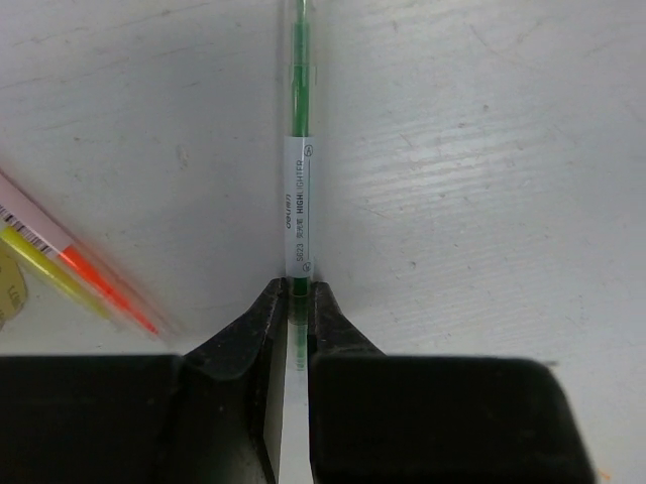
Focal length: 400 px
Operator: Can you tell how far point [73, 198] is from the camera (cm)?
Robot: Around 13.4 centimeters.
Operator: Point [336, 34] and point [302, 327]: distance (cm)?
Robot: It's about 10.3 centimeters.
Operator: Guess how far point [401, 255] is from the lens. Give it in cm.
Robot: Depth: 14.7 centimeters.
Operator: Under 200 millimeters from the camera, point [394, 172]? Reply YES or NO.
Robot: YES
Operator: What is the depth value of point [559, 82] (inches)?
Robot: The depth is 4.8 inches.
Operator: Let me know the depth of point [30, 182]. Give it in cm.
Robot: Looks like 13.1 centimeters.
